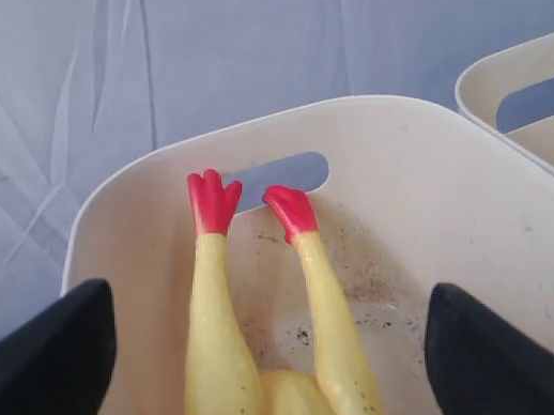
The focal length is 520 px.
distance camera the surface at 162,327
Measure in cm. A rough figure will do. Leave out the unit. -> 23
Would you say the surface at 428,175 lies more than 17 cm from where the camera is? -> yep
Compute the depth of the surface at 466,12 in camera coordinates. Measure in cm. A rough figure will do. Leave out the unit. -> 46
Is the surface at 482,20 or the surface at 526,350 the nearer one? -> surface at 526,350
Now determine: the surface at 50,194 or the surface at 485,102, which is farther from the camera? -> surface at 50,194
Give me the direct distance from the surface at 466,12 to the surface at 482,20. Measure in cm. A rough figure will do. Leave out the unit. -> 2
